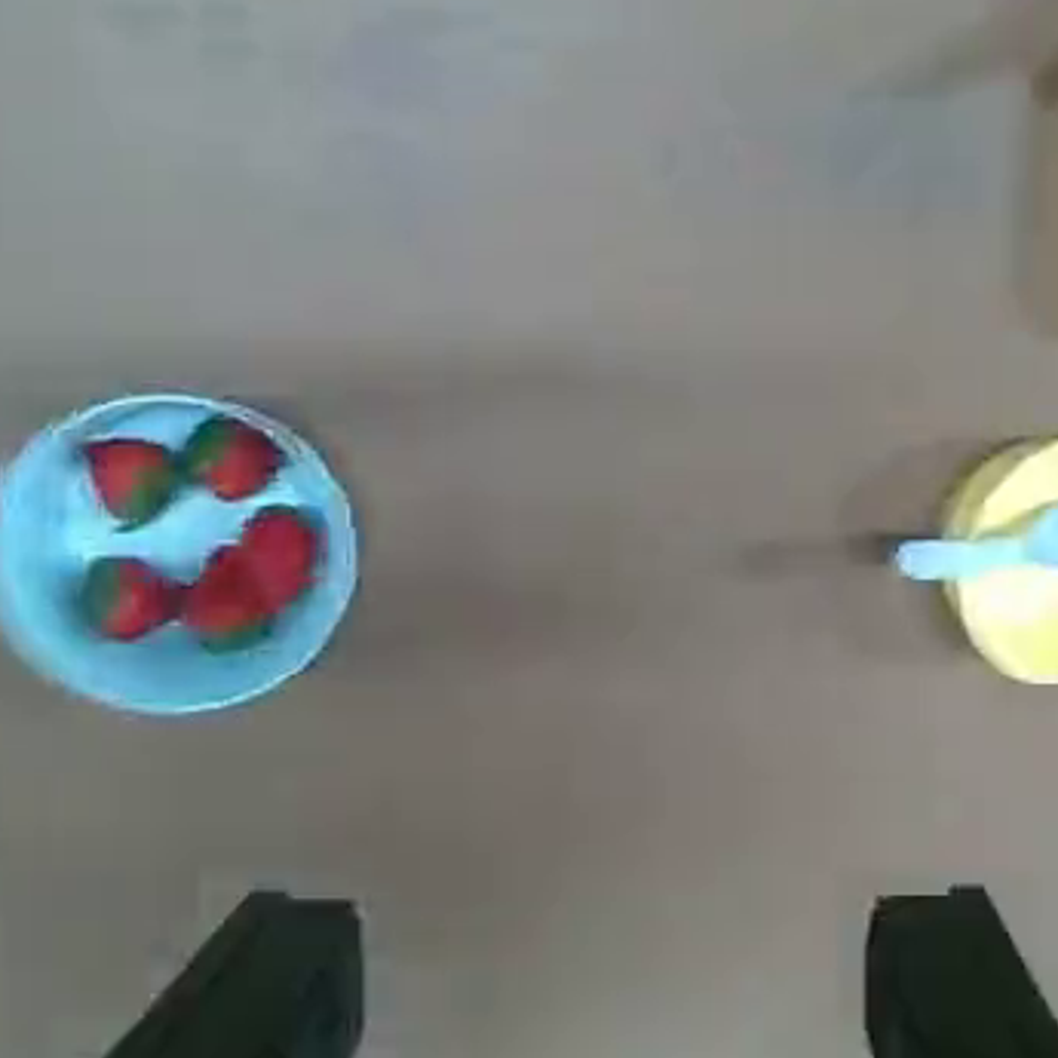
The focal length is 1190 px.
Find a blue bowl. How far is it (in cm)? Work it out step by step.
Position in the image: (47, 525)
Edge pixels: (167, 397), (167, 713)
Size in the image = 713 - 397 = 316 px
Actual size ≈ 11.8 cm
Depth = focal length * actual size / size in the image = 1190 * 11.8 / 316 = 44.4 cm
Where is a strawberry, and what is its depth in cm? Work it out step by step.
Position in the image: (127, 596)
Edge pixels: (130, 559), (130, 639)
Size in the image = 639 - 559 = 80 px
Actual size ≈ 3.0 cm
Depth = focal length * actual size / size in the image = 1190 * 3.0 / 80 = 44.6 cm
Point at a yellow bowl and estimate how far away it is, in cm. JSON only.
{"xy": [1053, 627], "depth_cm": 57.5}
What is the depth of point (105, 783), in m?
0.484
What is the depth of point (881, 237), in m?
0.520
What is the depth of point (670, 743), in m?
0.558
